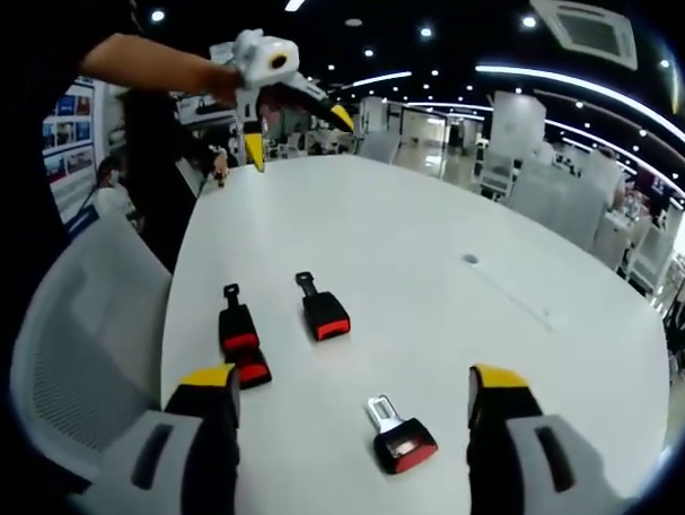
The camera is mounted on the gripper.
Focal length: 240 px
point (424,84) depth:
175.8 in
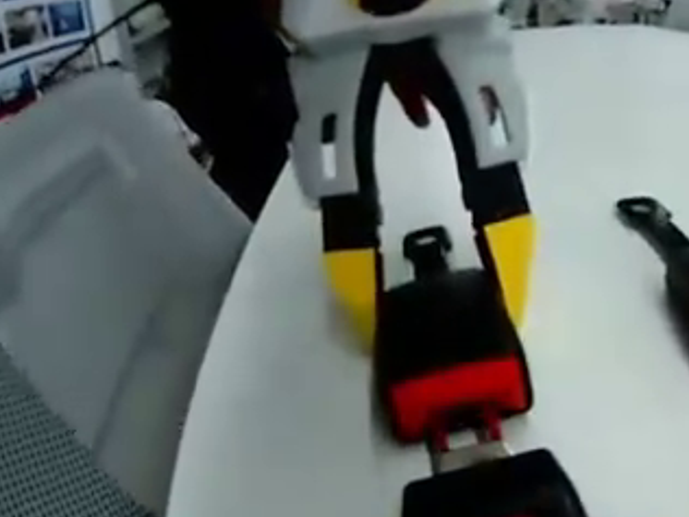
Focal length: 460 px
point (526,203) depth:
6.7 in
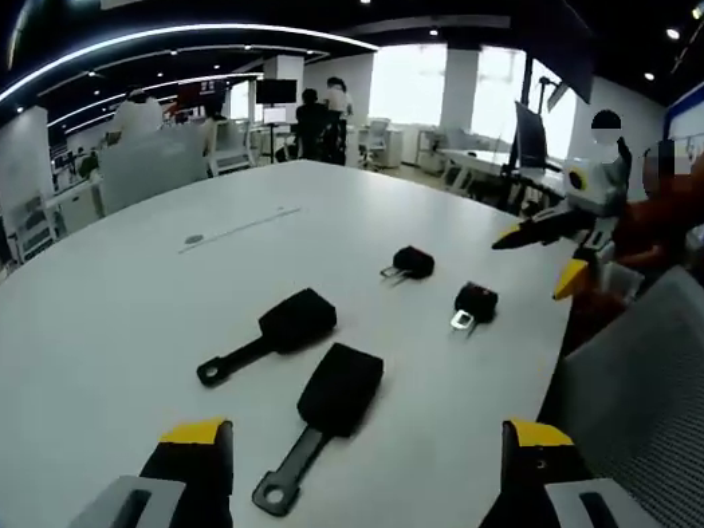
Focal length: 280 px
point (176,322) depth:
12.5 in
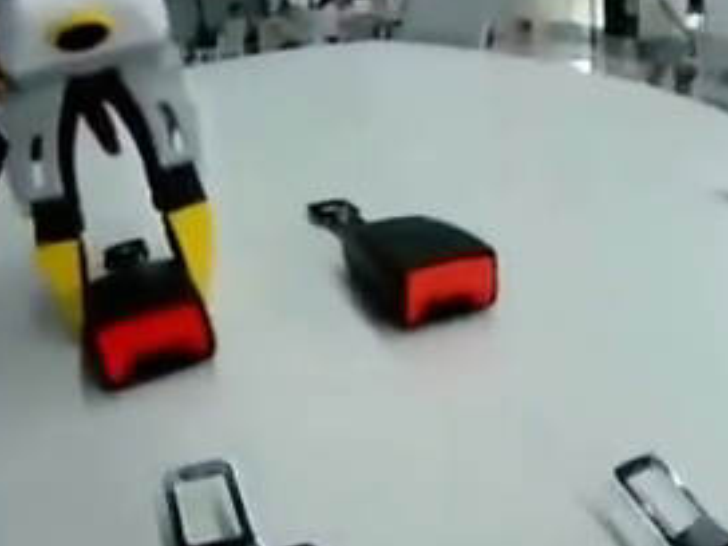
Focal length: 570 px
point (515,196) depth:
15.3 in
